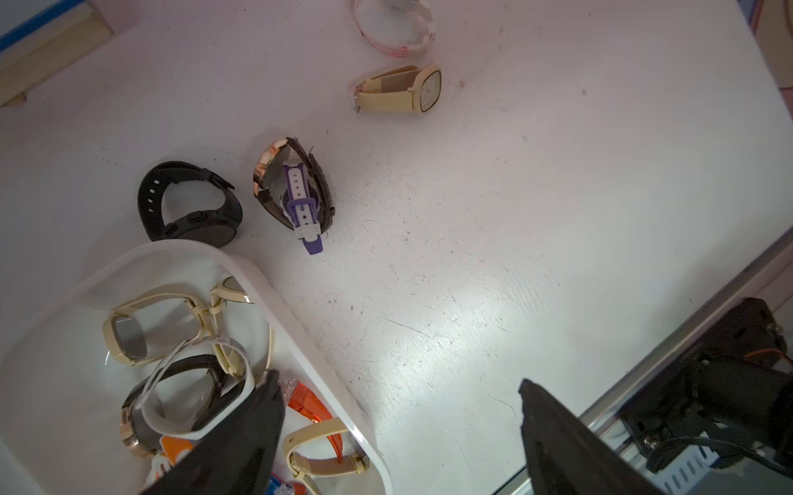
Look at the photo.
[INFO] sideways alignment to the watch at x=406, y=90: 0.3in to the right
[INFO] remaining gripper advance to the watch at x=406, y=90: 8.1in
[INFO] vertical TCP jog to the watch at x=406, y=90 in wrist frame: 3.6in up
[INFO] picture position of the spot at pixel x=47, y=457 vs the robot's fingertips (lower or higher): lower
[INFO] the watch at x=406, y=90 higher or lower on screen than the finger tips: higher
